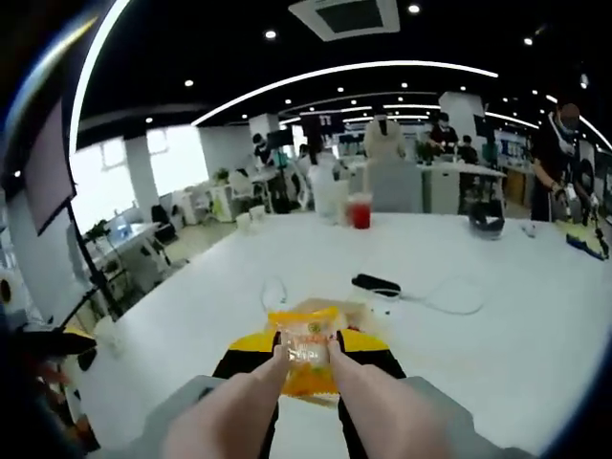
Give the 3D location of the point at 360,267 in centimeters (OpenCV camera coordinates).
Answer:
(13.5, 8.0, 52.7)

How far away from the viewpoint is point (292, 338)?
119 mm

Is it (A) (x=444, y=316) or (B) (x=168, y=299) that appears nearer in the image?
(A) (x=444, y=316)

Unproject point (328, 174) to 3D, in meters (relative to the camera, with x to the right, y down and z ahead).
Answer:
(0.074, -0.244, 0.759)

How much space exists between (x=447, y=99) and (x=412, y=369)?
596.0 centimetres

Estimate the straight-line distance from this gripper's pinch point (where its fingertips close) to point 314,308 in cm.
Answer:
26.7

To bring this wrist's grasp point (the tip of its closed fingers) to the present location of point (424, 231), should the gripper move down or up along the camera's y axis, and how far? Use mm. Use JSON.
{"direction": "up", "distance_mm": 75}

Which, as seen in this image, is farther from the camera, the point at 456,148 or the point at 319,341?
the point at 456,148

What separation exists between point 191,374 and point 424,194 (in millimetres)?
2909

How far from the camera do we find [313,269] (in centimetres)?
55.4

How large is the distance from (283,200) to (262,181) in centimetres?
54.4

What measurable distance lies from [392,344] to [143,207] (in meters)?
5.143

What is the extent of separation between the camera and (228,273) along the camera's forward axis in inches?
23.60

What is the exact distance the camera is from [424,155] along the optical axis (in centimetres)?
238.4

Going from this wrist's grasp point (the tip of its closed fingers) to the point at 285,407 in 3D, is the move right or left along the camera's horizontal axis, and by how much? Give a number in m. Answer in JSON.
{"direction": "left", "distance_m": 0.046}

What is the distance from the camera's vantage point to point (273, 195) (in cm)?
385.7

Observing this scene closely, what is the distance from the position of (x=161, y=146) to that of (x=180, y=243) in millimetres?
2701

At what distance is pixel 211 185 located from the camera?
12.492 ft

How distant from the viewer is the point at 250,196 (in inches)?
132.05

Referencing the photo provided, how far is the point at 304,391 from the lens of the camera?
0.096 metres

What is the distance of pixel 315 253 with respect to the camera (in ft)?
2.072

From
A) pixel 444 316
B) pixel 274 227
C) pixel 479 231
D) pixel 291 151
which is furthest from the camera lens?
pixel 291 151

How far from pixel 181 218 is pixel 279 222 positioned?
14.339 ft

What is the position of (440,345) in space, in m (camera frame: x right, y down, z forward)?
(0.225, 0.186, 0.258)

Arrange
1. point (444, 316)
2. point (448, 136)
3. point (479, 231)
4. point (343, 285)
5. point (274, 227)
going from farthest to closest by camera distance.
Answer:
point (448, 136)
point (274, 227)
point (479, 231)
point (343, 285)
point (444, 316)

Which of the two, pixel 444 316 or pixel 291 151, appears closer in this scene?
pixel 444 316

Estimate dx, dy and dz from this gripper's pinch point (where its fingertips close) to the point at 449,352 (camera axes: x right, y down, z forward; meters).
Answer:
(0.224, 0.138, 0.111)
